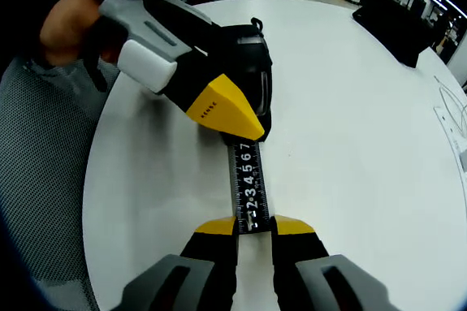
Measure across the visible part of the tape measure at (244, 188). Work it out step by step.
True span ≈ 2.4 cm
Endpoints: (232, 190), (264, 185)
Span in the image = √((264 − 232)² + (190 − 185)²) = 32 px
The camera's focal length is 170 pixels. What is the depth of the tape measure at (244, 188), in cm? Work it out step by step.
Depth = focal length × true span / span in the image = 170 × 2.4 / 32 = 12.8 cm
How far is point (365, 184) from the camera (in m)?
0.133
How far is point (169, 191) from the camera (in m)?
0.134
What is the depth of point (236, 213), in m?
0.112
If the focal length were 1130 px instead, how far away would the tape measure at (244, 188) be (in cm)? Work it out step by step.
Depth = focal length × true span / span in the image = 1130 × 2.4 / 32 = 84.8 cm
